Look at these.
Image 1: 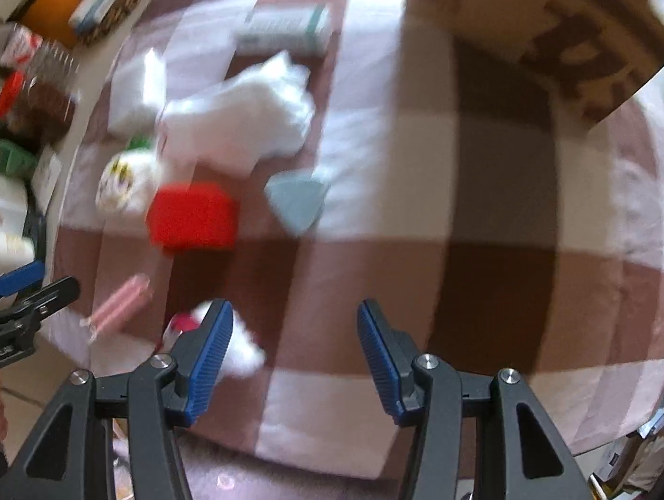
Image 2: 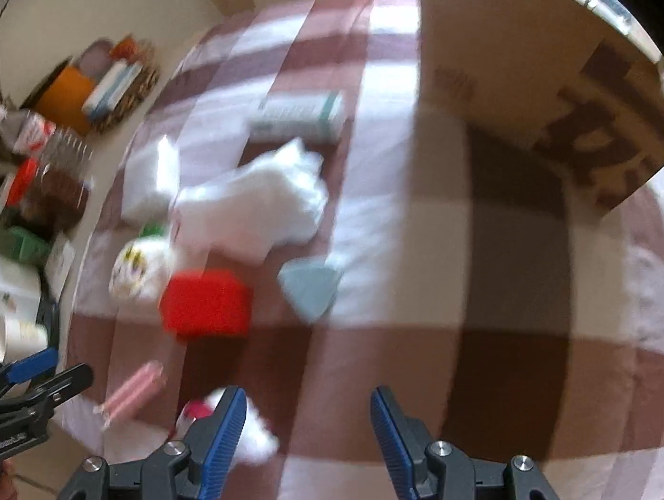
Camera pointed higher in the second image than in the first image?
yes
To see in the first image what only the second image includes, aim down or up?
up
